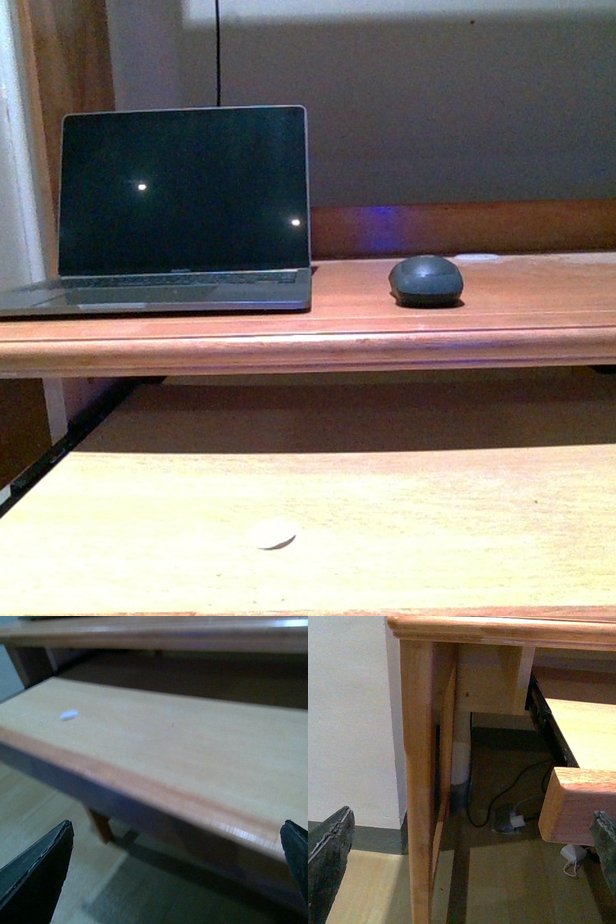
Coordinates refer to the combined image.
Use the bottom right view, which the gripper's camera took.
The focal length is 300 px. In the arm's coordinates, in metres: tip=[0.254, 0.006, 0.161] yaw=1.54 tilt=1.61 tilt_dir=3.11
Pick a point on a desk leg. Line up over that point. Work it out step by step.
Desk leg: pixel (419, 798)
Where the gripper would land: (463, 906)
Gap right in the image ≈ -0.039 m
Gap up in the image ≈ 0.276 m
Image right, in the arm's axes = (cos(yaw), sin(yaw)) = (cos(1.54), sin(1.54)) = (0.031, 1.000)
Image up, in the arm's axes = (-sin(yaw), cos(yaw)) = (-1.000, 0.031)
Move = gap right × image right + gap up × image up = -0.039 × (0.031, 1.000) + 0.276 × (-1.000, 0.031) = (-0.277, -0.030) m
Target = tip + move = (0.254, 0.006) + (-0.277, -0.030) = (-0.023, -0.024) m
Distance to move = √((-0.277)² + (-0.030)²) = 0.279 m
Lined up already (within 0.02 m)? 0.279 ≥ 0.02, so no
